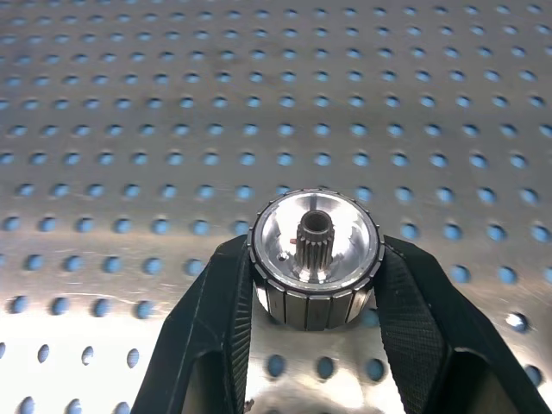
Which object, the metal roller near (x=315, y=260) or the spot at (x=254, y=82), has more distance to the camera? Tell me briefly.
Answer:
The spot at (x=254, y=82).
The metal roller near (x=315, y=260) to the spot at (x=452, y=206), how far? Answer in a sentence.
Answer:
I get 86 mm.
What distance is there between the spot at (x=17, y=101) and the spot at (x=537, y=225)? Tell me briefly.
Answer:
~253 mm
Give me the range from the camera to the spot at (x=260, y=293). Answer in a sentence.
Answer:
It's 97 mm away.
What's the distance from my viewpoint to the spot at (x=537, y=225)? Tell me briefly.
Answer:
About 135 mm.
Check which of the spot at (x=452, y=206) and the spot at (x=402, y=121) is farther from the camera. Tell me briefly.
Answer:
the spot at (x=402, y=121)
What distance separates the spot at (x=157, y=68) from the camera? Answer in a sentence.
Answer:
That's 185 mm.
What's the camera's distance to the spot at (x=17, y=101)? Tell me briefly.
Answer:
About 178 mm from the camera.
